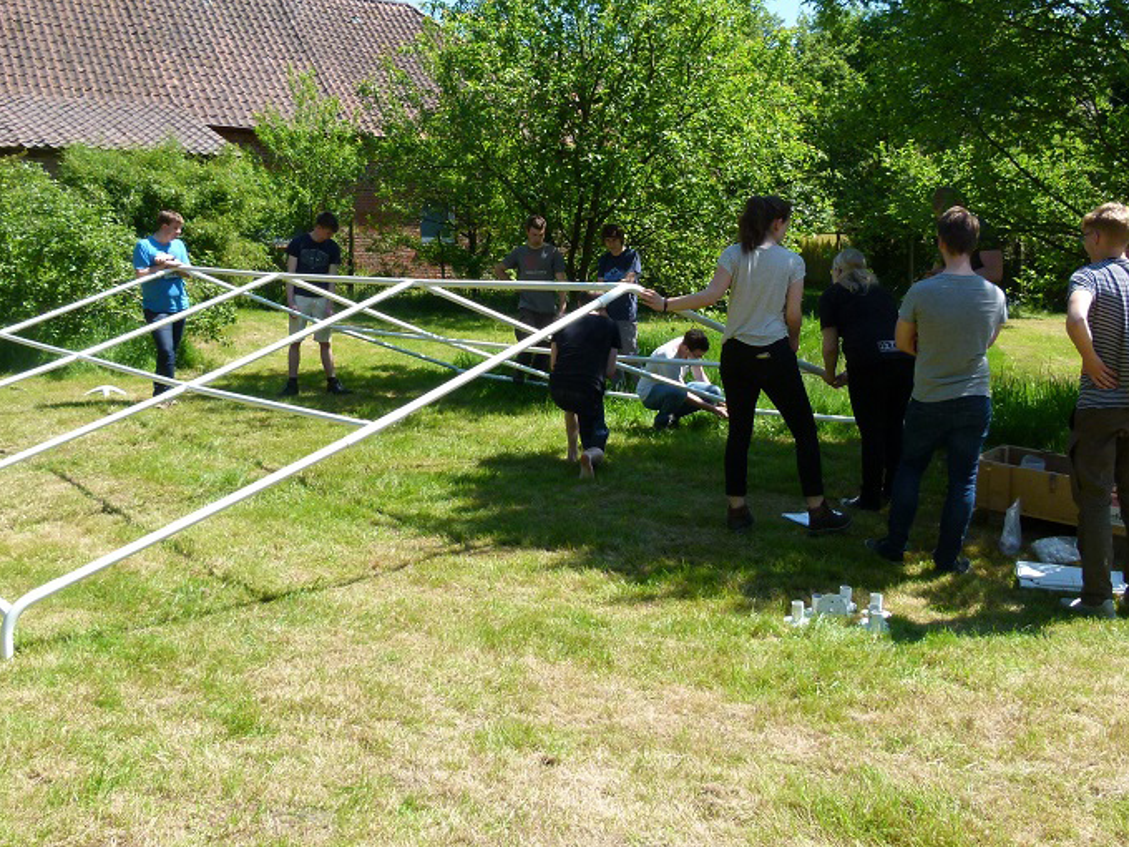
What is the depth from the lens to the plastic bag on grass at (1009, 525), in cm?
604.7
